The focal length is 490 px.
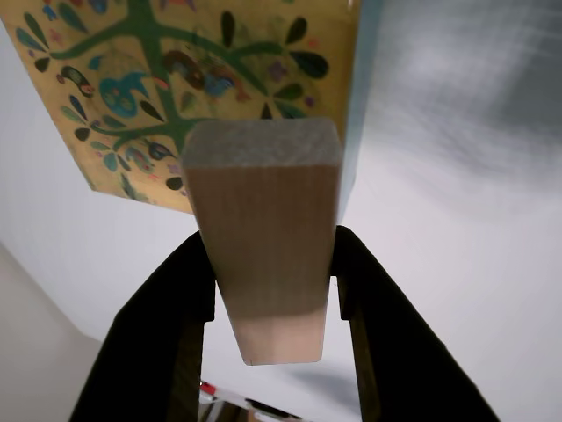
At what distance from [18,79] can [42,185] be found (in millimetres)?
100

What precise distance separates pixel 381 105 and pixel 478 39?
5.2cm

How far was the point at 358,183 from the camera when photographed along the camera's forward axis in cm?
22.4

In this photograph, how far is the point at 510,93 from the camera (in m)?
0.174

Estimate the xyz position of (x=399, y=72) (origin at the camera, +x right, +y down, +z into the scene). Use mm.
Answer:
(34, -55, 186)

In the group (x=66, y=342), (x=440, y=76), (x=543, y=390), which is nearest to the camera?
(x=440, y=76)

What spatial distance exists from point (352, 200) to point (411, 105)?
0.059m

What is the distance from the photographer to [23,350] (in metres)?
0.509

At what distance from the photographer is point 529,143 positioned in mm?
181

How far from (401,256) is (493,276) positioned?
5.0 centimetres

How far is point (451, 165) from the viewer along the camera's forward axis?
0.658 ft

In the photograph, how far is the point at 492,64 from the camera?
0.559 ft

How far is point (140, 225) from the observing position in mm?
318

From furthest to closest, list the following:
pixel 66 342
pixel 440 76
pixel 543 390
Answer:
pixel 66 342, pixel 543 390, pixel 440 76

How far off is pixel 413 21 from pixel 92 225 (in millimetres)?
287

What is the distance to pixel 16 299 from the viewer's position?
497 millimetres

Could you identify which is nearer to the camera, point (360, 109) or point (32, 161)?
point (360, 109)

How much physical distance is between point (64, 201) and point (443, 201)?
0.287m

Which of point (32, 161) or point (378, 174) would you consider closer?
point (378, 174)

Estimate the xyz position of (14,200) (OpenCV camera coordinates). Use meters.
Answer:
(-0.284, -0.007, 0.370)

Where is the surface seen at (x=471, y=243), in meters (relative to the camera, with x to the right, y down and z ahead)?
(0.075, 0.017, 0.221)

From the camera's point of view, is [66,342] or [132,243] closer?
[132,243]

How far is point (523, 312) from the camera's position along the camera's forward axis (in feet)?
0.769
